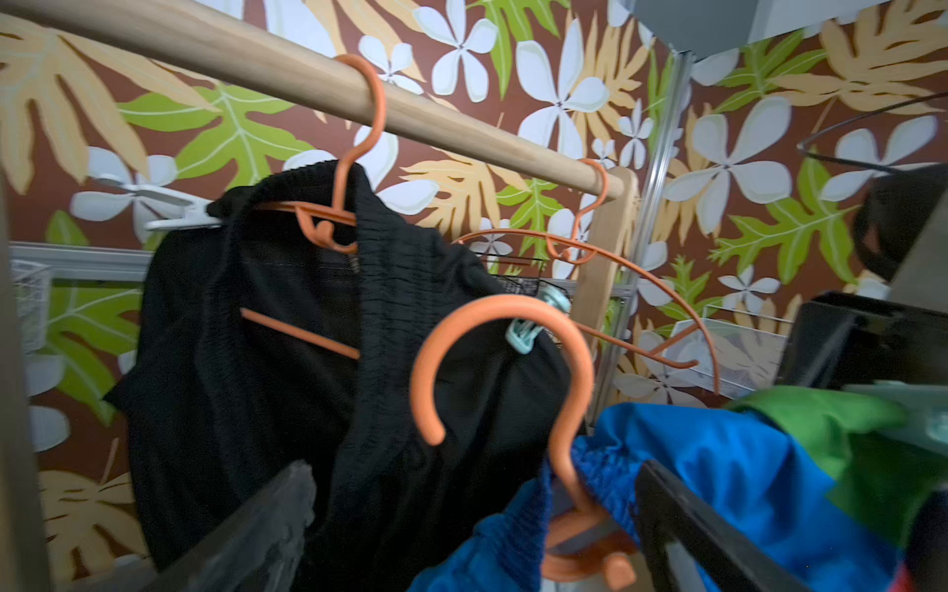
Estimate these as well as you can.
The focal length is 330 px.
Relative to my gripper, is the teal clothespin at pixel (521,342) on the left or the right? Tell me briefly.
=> Confirmed: right.
